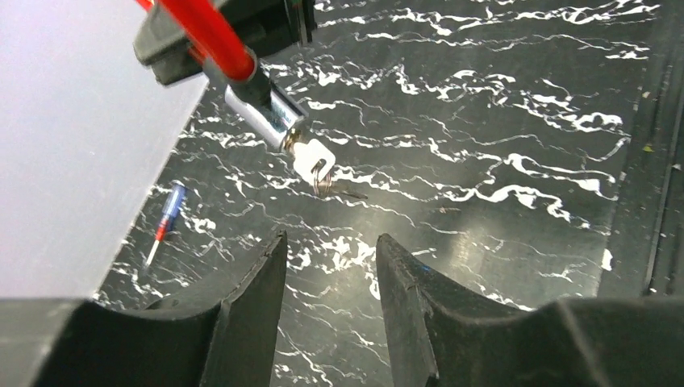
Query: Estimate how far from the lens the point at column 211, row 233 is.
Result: Approximately 0.56 m.
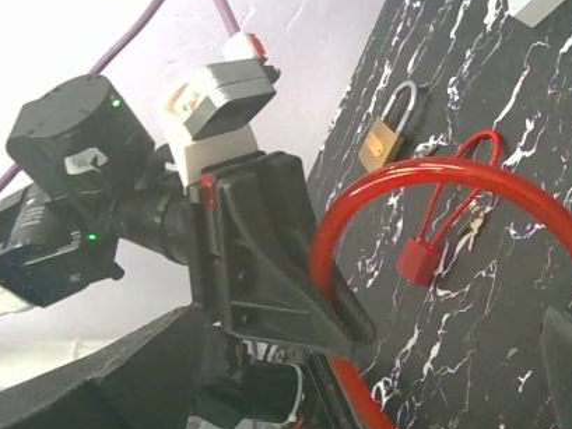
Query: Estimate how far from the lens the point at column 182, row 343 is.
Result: Approximately 0.14 m.
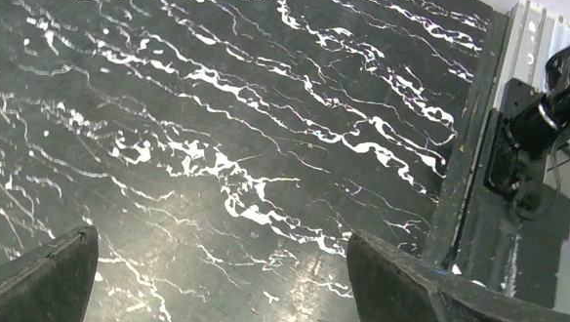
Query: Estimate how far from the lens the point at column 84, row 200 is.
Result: Approximately 0.39 m.
